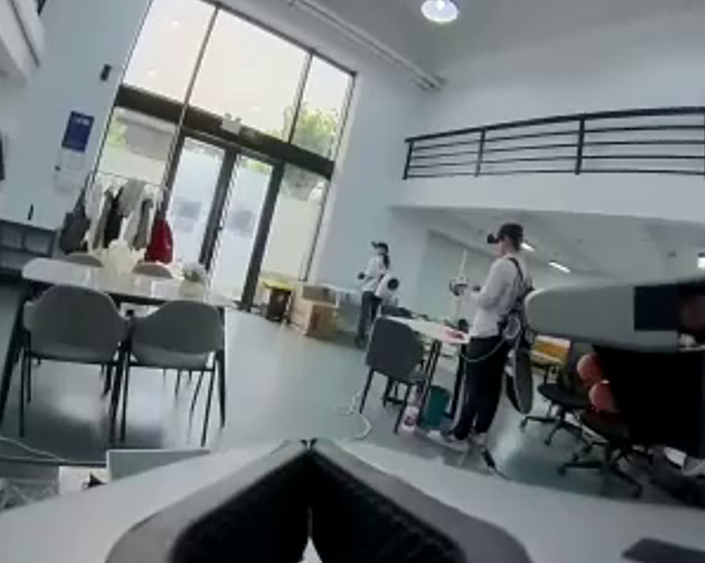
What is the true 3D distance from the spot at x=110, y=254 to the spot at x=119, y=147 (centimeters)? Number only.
146.1
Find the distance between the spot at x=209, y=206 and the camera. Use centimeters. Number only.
480.0
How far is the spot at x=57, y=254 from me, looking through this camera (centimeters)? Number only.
337.0
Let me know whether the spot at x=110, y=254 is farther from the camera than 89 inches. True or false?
True.
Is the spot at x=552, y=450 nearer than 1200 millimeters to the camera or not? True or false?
False.
